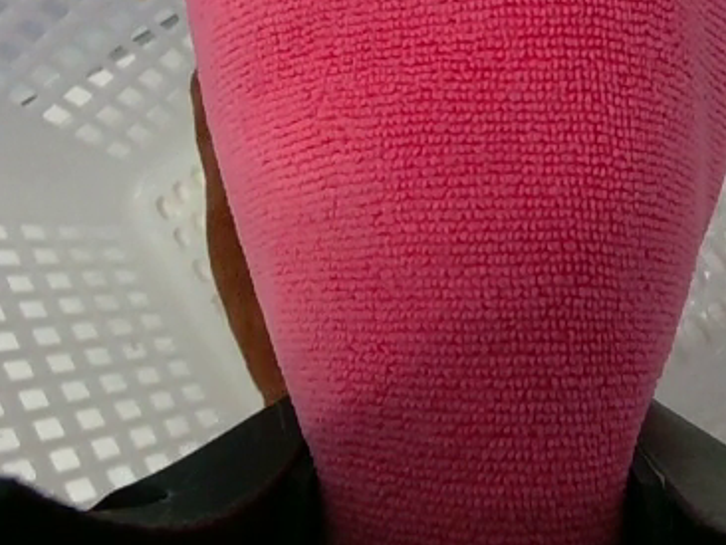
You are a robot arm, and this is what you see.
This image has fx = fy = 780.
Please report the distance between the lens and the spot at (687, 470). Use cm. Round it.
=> 8
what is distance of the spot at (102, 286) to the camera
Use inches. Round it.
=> 11
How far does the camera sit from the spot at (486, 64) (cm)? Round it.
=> 8
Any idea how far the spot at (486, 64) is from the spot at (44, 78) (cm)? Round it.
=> 23
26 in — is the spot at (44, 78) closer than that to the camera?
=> Yes
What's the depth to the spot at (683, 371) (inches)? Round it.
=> 10
